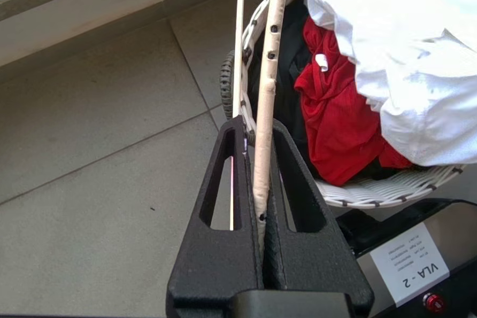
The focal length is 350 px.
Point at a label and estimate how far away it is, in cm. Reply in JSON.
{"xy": [412, 266], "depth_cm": 53.6}
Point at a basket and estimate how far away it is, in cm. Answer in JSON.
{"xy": [386, 191], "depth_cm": 49.0}
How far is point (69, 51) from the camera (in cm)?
74.1
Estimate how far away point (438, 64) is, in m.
0.360
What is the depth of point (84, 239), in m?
0.741
